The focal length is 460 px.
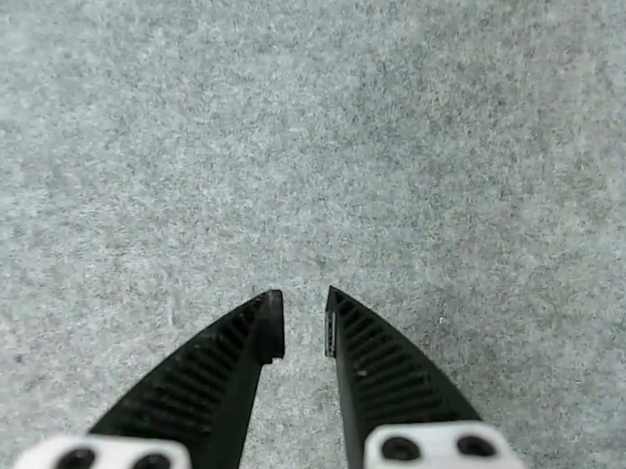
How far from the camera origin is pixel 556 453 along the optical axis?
237mm

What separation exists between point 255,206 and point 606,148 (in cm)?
16.7

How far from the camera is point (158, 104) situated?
0.208 metres

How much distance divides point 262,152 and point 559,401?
0.192m

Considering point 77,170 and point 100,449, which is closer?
point 100,449

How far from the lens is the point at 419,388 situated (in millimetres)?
91

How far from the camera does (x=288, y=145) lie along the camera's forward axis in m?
0.212

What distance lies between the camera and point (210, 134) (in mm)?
210

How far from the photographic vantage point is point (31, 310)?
215 mm

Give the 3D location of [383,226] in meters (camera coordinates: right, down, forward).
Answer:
(0.034, -0.004, 0.219)

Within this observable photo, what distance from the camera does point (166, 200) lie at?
0.213 m

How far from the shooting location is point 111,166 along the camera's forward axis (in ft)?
0.688

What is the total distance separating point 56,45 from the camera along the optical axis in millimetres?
203

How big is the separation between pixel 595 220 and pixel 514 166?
48mm

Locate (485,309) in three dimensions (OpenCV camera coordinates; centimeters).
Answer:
(8.4, 3.7, 22.7)

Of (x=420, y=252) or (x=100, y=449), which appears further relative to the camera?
(x=420, y=252)

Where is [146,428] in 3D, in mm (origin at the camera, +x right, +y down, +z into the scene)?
(-29, 34, 80)

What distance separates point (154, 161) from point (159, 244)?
0.039 m

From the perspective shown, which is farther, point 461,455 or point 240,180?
point 240,180

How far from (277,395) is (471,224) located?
4.94 inches

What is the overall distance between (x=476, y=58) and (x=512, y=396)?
16.4 centimetres
